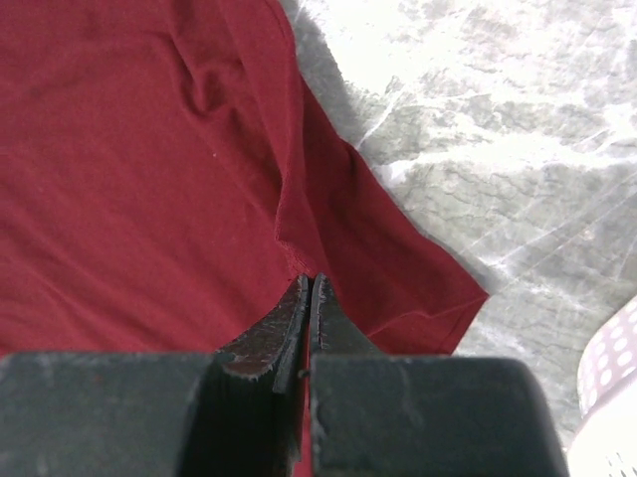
Taking depth into account, the point at 40,141 and the t-shirt at 129,180 are nine centimetres apart.
Comparing the point at 218,76 with the t-shirt at 129,180, the object at greater depth is the t-shirt at 129,180.
Out of the point at 40,141 and the point at 429,329, the one further from the camera is the point at 40,141.
